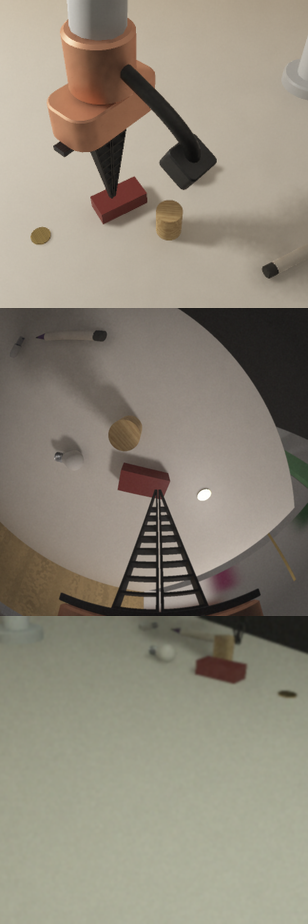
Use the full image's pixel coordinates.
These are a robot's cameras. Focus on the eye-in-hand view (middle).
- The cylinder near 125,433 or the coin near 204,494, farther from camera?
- The coin.
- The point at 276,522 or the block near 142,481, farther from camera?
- The point at 276,522.
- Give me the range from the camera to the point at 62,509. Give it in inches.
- Roughly 8.7 in.
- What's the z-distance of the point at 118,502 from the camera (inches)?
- Roughly 8.3 in.
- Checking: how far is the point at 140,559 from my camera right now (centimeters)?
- Roughly 30.6 cm.
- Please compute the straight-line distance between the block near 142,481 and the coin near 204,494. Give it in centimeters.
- Roughly 10.8 cm.
